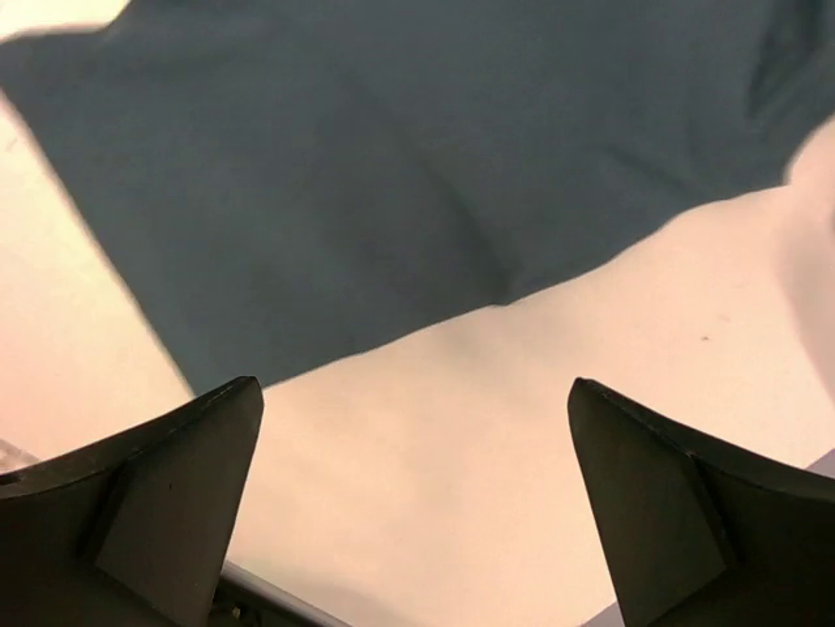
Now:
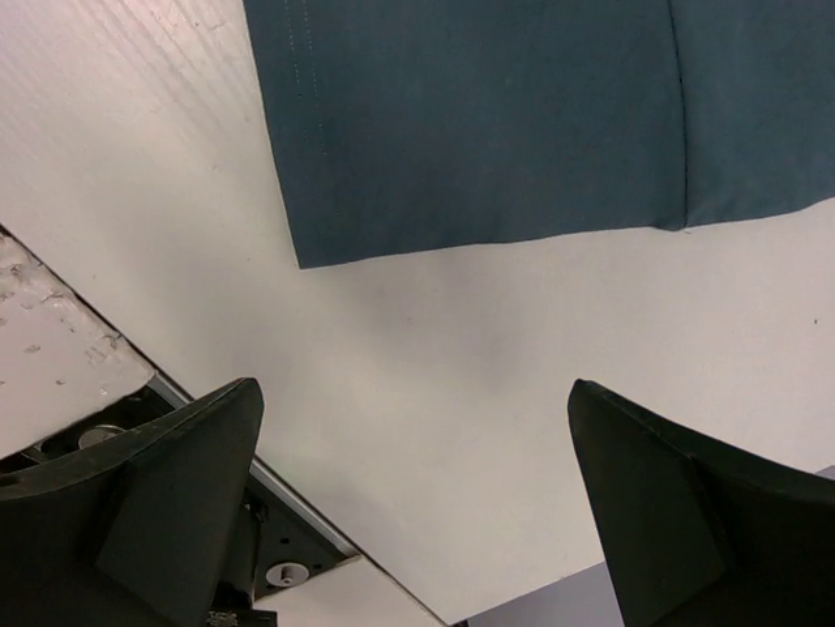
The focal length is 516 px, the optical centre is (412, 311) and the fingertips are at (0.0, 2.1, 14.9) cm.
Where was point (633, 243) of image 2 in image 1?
[484, 320]
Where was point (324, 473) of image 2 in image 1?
[300, 568]
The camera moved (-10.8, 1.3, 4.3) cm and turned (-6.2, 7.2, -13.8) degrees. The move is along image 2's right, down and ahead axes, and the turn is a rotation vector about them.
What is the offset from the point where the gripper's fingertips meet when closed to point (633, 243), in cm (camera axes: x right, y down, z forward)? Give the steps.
In image 1: (484, 320)
Lens distortion: small
With the camera's turn undone = (484, 320) rotated by (6.2, -7.2, 13.8) degrees = (422, 274)
Disparity in x = 422 - 633 = -211 px
Pixels from centre = 422 - 412 = 10 px
Depth = (focal length * move right - pixels from centre * move ahead) / disparity = (516 * (-10.8) - 10 * 4.3) / (-211) = (-5572.8 - 43) / (-211) = -5615.8 / (-211) = 26.6 cm
Right of the camera = (x - centre x) * depth / focal length = (633 - 412) * 26.6 / 516 = 11.4 cm
Down from the camera = (y - centre y) * depth / focal length = (243 - 311) * 26.6 / 516 = -3.5 cm
Offset = (right, down, depth) - fingertips = (11.4, -3.5, 26.6) - (0.0, 2.1, 14.9) = (11.4, -5.6, 11.7) cm
Would closing now pinch that exact spot? no
